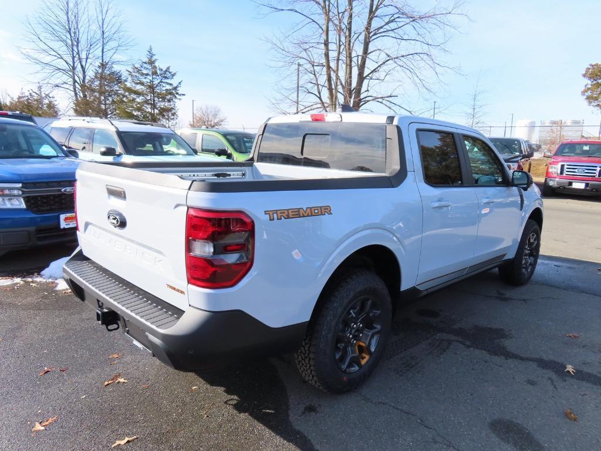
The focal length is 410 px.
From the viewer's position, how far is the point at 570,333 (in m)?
3.85

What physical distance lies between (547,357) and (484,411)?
1117 mm

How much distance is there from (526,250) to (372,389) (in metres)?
3.24

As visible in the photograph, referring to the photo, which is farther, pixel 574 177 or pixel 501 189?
pixel 574 177

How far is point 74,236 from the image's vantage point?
202 inches

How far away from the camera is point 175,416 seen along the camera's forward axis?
256 cm

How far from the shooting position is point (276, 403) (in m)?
2.71

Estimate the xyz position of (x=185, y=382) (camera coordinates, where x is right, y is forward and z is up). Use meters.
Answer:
(-0.82, 2.92, -1.11)

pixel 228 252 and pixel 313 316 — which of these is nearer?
pixel 228 252

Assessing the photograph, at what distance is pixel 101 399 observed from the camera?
271 cm

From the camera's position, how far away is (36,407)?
261 centimetres

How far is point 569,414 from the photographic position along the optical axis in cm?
266

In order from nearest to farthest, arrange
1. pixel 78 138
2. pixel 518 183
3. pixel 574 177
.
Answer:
1. pixel 518 183
2. pixel 78 138
3. pixel 574 177

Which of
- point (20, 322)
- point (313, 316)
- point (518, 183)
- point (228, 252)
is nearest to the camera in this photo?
point (228, 252)

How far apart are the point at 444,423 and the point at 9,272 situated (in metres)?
5.12

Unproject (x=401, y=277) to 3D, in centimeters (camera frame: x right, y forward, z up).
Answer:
(76, 311, -39)

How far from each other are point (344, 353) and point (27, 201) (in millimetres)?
4209

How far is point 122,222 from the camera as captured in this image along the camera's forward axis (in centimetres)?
254

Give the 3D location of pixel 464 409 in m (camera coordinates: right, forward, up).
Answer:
(1.07, 2.69, -1.20)

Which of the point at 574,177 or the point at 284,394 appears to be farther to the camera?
the point at 574,177

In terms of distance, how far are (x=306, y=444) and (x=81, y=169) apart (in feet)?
7.94

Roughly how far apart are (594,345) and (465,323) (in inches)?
42.0

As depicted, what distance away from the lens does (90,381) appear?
114 inches
